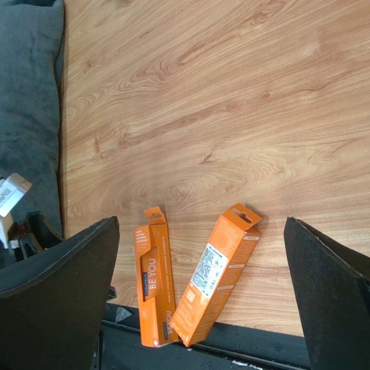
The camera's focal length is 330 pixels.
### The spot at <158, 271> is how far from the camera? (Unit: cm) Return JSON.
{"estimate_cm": 45.1}

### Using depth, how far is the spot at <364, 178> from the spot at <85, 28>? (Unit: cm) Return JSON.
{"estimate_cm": 64.9}

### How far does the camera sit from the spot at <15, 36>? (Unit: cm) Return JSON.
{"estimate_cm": 70.2}

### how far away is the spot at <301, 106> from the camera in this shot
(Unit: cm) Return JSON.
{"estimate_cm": 34.3}

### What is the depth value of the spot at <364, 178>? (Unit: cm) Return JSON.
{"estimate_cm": 29.3}

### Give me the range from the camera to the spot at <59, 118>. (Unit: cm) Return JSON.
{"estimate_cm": 74.5}

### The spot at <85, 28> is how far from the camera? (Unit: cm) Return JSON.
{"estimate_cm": 70.9}

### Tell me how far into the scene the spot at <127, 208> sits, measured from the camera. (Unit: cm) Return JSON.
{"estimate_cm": 54.9}

